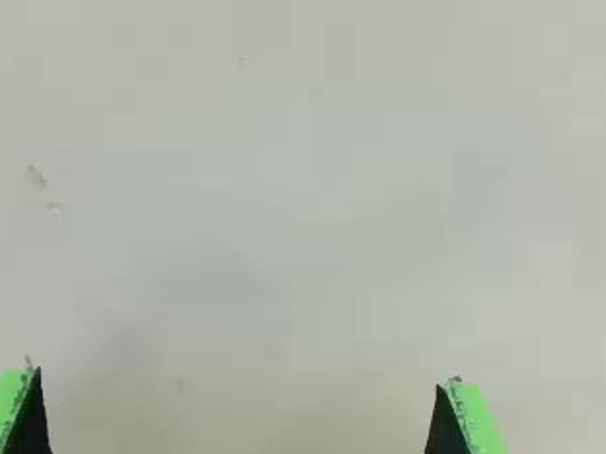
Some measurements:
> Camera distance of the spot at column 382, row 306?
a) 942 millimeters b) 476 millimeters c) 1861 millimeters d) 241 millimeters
d)
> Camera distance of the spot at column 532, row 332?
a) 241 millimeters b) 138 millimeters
a)
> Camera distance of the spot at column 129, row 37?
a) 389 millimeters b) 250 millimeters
b)
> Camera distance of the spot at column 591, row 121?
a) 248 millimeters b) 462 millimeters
a)
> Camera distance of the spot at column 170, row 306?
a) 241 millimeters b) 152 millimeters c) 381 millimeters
a)
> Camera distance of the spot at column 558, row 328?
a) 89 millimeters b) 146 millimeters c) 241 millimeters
c)
